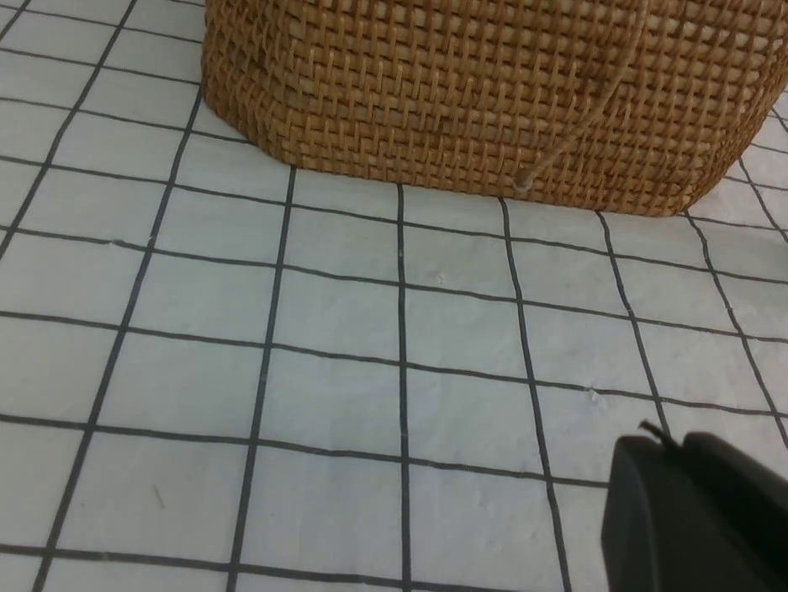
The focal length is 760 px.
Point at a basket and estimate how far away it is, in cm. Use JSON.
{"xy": [505, 79], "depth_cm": 30.6}
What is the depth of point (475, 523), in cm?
22.7
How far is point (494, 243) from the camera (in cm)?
32.4
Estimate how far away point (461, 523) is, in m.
0.23
